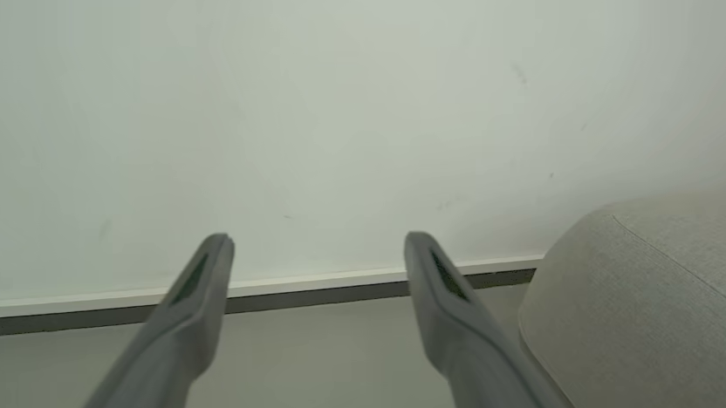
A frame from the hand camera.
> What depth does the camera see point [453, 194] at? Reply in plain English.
It's about 30.5in away.
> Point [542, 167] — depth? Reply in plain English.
It's roughly 31.8in from the lens.
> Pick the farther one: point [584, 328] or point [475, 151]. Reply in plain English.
Point [475, 151] is deeper.
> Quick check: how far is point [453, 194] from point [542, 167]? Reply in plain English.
approx 6.8in
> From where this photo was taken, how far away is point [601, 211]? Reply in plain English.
About 23.2in.
